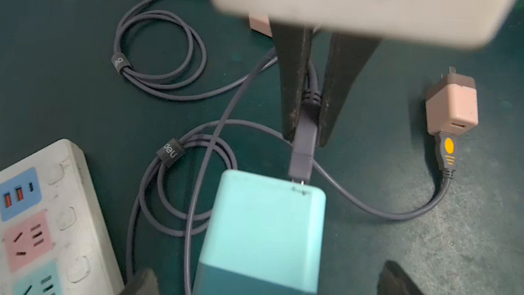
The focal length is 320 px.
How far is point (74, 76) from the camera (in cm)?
37.0
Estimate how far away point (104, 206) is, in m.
0.297
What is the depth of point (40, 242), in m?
0.257
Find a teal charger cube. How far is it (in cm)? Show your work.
Pixel: (259, 259)
Endpoints: (204, 239), (319, 264)
Span in pixels = sqrt((319 - 204)^2 + (264 - 239)^2) = 118 px
Actual span ≈ 3.9 cm
Distance = focal length * actual span / span in pixels = 320 * 3.9 / 118 = 10.6 cm
